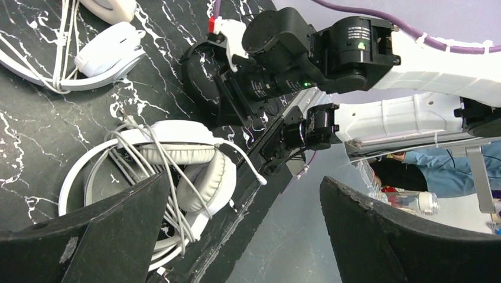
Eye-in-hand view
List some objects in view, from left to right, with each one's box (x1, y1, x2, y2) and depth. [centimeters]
white headphones: [0, 22, 145, 91]; 30.3 cm
white headphones: [58, 120, 266, 271]; 34.6 cm
clear plastic bottle: [380, 191, 440, 215]; 76.6 cm

